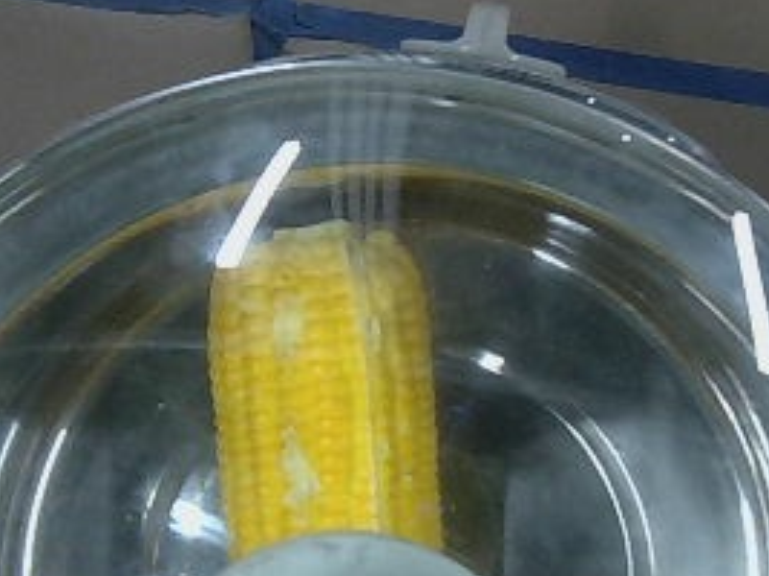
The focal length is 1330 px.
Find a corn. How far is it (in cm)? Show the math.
Location: (324, 407)
Edge pixels: (215, 394), (431, 381)
Size in the image = √((431 - 215)² + (394 - 381)²) = 216 px
Real size ≈ 4.8 cm
Distance from the camera = focal length · real size / size in the image = 1330 · 4.8 / 216 = 29.6 cm
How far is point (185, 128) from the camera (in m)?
0.255
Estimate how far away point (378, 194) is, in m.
0.279
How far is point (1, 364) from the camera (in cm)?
27.7
